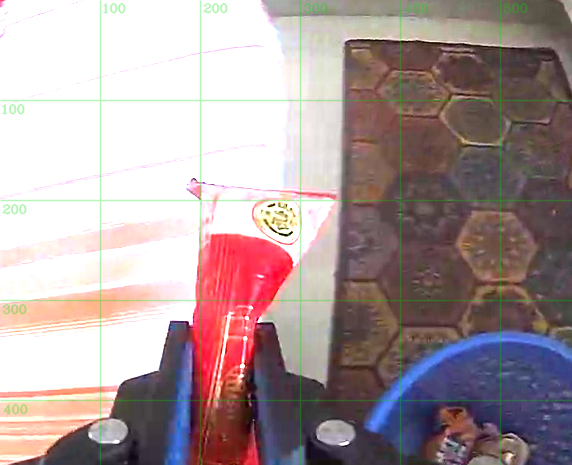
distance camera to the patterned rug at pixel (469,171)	770 mm.
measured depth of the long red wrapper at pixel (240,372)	98 mm.
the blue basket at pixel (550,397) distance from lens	414 mm.
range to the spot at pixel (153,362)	187 mm.
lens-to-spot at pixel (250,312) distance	102 mm.
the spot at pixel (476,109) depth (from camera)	840 mm.
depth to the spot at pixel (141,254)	213 mm.
